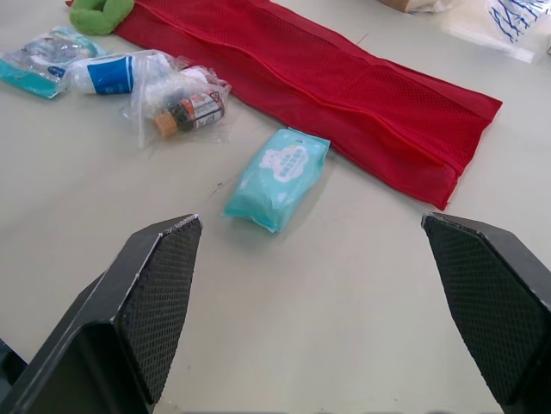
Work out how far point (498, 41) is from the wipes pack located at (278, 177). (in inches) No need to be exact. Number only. 18
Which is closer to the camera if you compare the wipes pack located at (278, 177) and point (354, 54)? wipes pack located at (278, 177)
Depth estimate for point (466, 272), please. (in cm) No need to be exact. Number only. 8
